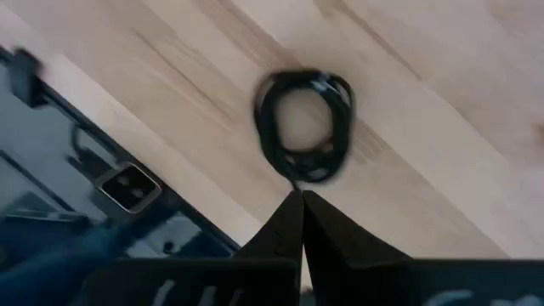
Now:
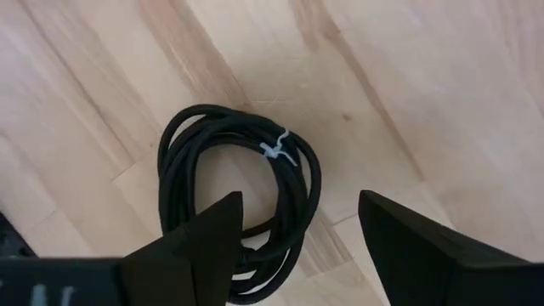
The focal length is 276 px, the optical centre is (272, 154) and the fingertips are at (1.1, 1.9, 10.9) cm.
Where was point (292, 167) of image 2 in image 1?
[336, 94]
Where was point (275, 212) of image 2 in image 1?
[330, 126]
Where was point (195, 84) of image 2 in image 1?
[260, 61]
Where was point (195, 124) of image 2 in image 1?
[271, 88]
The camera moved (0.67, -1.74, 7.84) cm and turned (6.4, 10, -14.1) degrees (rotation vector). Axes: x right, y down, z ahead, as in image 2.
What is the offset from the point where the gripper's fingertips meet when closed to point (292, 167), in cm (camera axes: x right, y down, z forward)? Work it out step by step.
In image 1: (336, 94)
Lens distortion: small
With the camera's turn undone = (336, 94) rotated by (-6.4, -10, 14.1) degrees = (295, 137)
Shift in y = 137 - 167 = -30 px
Pixels from centre = 137 - 154 = -17 px
Depth = (focal length * move down - pixels from centre * move ahead) / shift = (276 * (-1.74) - (-17) * 7.84) / (-30) = (-480.24 - (-133.28)) / (-30) = -346.96 / (-30) = 11.6 cm
Right of the camera = (x - centre x) * depth / focal length = (292 - 272) * 11.6 / 276 = 0.8 cm
Down from the camera = (y - centre y) * depth / focal length = (167 - 154) * 11.6 / 276 = 0.5 cm
From the fingertips = (right, down, depth) - fingertips = (0.8, 0.5, 11.6) - (1.1, 1.9, 10.9) = (-0.3, -1.4, 0.7) cm
Between the fingers? maybe
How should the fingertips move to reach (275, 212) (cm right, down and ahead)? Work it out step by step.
In image 1: (330, 126)
Lens distortion: small
With the camera's turn undone = (330, 126) rotated by (-6.4, -10, 14.1) degrees = (283, 166)
Shift in y = 166 - 212 = -46 px
Pixels from centre = 166 - 154 = 12 px
Depth = (focal length * move down - pixels from centre * move ahead) / shift = (276 * (-1.74) - 12 * 7.84) / (-46) = (-480.24 - 94.08) / (-46) = -574.32 / (-46) = 12.5 cm
Right of the camera = (x - centre x) * depth / focal length = (275 - 272) * 12.5 / 276 = 0.1 cm
Down from the camera = (y - centre y) * depth / focal length = (212 - 154) * 12.5 / 276 = 2.6 cm
From the fingertips = (right, down, depth) - fingertips = (0.1, 2.6, 12.5) - (1.1, 1.9, 10.9) = (-1.0, 0.7, 1.6) cm
Between the fingers? maybe
